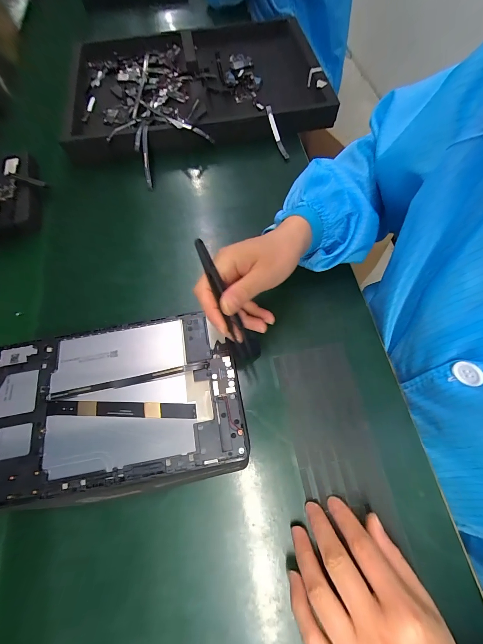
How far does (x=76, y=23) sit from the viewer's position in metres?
0.876

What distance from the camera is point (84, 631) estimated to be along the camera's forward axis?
0.221 m

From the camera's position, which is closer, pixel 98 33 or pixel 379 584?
pixel 379 584

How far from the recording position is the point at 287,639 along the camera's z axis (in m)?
0.215

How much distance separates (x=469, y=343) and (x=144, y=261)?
14.08 inches

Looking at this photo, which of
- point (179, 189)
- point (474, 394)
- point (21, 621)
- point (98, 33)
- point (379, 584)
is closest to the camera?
point (379, 584)

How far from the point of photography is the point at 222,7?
2.191 feet

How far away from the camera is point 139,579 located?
233 millimetres

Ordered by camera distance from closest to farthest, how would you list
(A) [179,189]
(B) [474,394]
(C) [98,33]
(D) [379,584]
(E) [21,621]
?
1. (D) [379,584]
2. (B) [474,394]
3. (E) [21,621]
4. (A) [179,189]
5. (C) [98,33]

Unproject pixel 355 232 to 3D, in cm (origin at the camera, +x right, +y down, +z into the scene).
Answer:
(12.2, -9.6, 29.1)

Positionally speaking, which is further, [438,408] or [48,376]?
[48,376]

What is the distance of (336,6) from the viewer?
2.163 ft

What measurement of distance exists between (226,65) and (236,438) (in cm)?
67.1

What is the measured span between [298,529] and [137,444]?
15.8cm

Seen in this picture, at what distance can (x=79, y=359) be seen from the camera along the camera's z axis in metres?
0.284

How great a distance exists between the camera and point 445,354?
0.222m

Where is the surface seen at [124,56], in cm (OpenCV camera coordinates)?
(-23.8, -53.8, 55.3)

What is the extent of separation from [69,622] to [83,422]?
155 millimetres

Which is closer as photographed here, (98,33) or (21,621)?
(21,621)

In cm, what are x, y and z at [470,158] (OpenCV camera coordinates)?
(16.5, -11.8, 19.6)

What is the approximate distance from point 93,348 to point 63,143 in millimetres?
340

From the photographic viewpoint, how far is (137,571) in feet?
0.772

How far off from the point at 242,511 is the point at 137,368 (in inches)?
6.61
